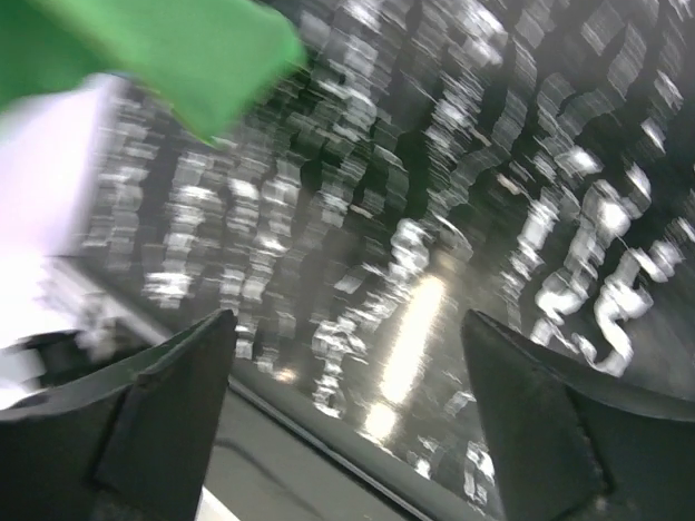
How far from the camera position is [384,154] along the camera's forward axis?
1.377 feet

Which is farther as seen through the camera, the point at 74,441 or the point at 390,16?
the point at 390,16

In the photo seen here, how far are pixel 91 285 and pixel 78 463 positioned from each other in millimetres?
687

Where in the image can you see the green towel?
(159, 42)

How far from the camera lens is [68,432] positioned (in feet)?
0.209

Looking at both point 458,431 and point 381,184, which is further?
point 381,184

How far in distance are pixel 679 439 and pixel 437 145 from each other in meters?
0.367

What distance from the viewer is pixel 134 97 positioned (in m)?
0.641

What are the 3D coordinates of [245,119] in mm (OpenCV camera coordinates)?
(-121, -167, 519)

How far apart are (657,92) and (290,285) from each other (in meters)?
0.357

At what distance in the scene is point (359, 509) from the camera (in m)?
0.402

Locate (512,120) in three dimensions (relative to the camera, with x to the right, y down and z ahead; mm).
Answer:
(138, -116, 360)

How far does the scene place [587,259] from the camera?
32.4 centimetres

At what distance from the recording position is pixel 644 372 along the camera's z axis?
30.0 cm

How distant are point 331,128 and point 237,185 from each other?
0.138m

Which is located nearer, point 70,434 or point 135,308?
point 70,434

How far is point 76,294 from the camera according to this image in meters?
0.676

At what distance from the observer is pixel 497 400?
0.382 ft
